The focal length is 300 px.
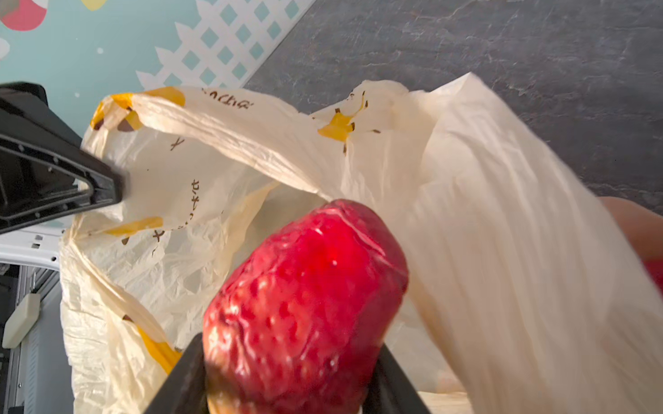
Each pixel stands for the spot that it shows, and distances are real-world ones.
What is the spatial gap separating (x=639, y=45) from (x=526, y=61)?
0.287 feet

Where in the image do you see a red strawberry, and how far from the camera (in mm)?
(306,320), 76 mm

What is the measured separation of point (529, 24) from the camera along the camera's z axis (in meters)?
0.390

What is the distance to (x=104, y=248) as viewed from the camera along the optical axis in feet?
0.552

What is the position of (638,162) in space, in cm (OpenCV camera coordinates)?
(26.5, -3.9, 30.7)

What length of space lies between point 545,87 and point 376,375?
0.386 meters

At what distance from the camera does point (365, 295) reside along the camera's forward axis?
8.2cm

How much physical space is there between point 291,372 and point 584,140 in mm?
371

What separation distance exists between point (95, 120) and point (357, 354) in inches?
6.25

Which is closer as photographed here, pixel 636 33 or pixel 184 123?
pixel 184 123

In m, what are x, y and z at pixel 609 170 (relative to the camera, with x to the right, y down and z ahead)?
(0.248, -0.033, 0.313)

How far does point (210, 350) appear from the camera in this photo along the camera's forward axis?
79 mm

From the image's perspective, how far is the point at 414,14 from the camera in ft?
1.554

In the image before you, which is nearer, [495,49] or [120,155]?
[120,155]

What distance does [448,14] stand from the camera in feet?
1.466

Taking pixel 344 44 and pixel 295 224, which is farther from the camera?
pixel 344 44

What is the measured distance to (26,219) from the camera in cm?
14.1

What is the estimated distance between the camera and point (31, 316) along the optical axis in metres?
0.643
